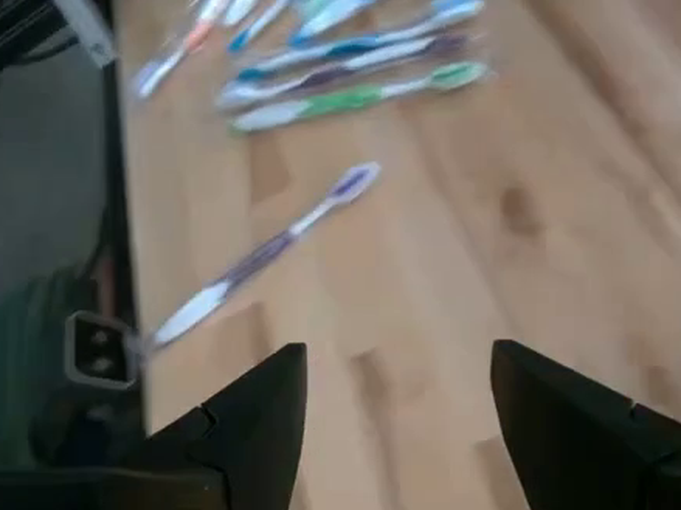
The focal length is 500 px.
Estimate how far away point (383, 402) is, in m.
0.25
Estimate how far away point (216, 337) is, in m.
0.31
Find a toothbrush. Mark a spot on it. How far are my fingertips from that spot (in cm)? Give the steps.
Where the fingertips would meet: pixel (408, 357), depth ~ 10.9 cm
Toothbrush: pixel (359, 177), depth ~ 31.1 cm
Ahead = object depth - fingertip depth = 31.1 - 10.9 = 20.2 cm
Right of the fingertips ~ -1.1 cm
Down from the fingertips ~ -7.7 cm
Distance = sqrt(ahead**2 + right**2 + down**2) = sqrt(20.2**2 + (-1.1)**2 + (-7.7)**2) = 21.6 cm
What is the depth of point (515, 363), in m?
0.09
